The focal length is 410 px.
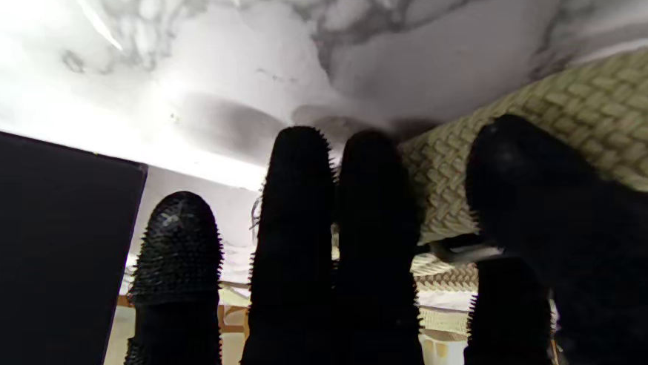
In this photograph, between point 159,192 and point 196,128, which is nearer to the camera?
point 196,128

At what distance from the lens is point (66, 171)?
146mm

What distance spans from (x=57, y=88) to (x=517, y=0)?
118 mm

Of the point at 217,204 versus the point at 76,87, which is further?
the point at 217,204

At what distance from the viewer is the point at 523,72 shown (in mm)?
98

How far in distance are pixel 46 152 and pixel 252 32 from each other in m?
0.095

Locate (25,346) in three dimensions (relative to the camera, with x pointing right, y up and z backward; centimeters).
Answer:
(-8.7, -4.9, -12.7)

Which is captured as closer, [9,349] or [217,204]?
[9,349]

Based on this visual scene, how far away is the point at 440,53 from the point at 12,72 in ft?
0.356

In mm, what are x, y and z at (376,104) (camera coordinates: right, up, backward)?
(15, 22, -115)

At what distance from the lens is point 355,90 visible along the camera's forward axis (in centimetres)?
11.0

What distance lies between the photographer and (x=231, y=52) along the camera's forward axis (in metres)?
0.101

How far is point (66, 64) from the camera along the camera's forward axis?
0.357 feet

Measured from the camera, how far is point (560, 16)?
0.267 feet

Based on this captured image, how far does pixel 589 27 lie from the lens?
0.274 feet

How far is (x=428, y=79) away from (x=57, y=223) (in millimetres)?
125

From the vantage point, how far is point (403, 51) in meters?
0.095
